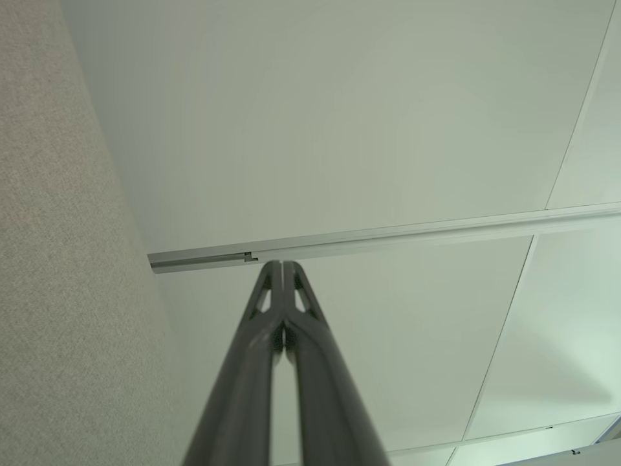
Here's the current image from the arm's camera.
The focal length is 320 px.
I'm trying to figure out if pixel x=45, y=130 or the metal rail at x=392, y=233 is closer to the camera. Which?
pixel x=45, y=130
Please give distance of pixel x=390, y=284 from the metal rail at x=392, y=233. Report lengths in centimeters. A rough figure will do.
15cm
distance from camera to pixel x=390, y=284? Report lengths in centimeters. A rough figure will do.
84cm
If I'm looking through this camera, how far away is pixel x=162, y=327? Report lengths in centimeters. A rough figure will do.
39cm
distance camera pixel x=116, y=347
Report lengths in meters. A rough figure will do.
0.27m
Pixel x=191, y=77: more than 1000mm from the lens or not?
no
